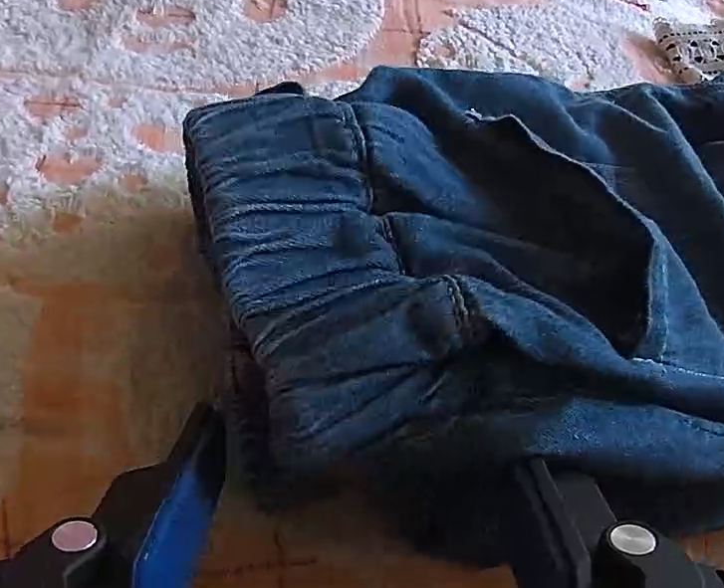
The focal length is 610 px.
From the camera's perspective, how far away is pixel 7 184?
172 mm

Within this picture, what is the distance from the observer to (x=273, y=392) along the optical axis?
0.383 feet

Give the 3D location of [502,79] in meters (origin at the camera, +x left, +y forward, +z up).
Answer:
(-0.049, 0.198, 0.074)

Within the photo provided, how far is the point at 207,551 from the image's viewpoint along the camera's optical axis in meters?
0.14

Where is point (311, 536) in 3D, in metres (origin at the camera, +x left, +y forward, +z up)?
(0.013, 0.148, -0.062)

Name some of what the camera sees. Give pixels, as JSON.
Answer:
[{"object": "lace strip", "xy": [719, 48]}]

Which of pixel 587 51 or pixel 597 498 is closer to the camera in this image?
pixel 597 498

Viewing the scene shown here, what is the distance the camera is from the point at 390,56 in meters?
0.27

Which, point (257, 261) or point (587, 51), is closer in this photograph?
point (257, 261)

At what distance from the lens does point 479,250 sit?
0.484 ft

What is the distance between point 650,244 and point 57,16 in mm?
263

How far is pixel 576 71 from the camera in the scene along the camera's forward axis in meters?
0.30

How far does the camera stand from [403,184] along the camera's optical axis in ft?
0.49

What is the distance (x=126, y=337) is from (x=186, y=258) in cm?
3.1

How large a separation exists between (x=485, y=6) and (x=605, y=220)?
225 mm

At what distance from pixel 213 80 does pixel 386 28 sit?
98 mm

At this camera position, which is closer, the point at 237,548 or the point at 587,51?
the point at 237,548

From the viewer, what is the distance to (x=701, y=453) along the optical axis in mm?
125
